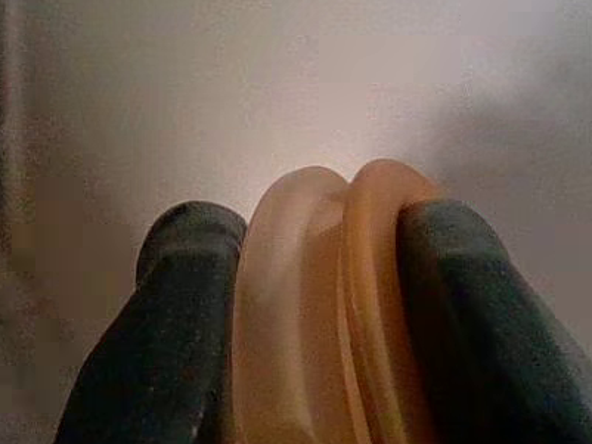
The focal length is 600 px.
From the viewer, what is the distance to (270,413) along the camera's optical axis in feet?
0.217

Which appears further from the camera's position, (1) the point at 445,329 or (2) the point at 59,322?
(2) the point at 59,322

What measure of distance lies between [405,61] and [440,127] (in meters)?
0.033

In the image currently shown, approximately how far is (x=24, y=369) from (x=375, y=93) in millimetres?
770

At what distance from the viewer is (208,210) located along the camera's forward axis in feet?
0.316

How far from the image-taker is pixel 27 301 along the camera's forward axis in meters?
0.901

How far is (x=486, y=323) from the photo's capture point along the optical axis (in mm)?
63

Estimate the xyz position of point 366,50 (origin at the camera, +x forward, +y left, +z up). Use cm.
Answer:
(27.2, -3.2, 7.8)

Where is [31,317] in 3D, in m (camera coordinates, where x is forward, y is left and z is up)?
(0.893, 0.398, -0.144)

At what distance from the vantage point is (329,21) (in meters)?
0.283

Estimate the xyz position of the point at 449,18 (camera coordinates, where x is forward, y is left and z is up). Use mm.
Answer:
(234, -60, 80)

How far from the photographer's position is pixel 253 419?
0.067 m

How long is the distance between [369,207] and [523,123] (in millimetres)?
161

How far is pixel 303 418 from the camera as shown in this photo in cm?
6.6

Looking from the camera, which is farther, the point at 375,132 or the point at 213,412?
the point at 375,132

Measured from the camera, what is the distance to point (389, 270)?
0.259 ft

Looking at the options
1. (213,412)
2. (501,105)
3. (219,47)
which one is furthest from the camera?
(219,47)

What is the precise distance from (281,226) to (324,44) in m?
0.217

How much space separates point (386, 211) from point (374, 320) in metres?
0.021

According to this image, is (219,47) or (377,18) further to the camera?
(219,47)

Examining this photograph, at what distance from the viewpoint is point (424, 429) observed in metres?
0.064

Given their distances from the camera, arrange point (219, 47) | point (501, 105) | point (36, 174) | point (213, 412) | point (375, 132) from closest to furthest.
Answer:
point (213, 412) < point (501, 105) < point (375, 132) < point (219, 47) < point (36, 174)
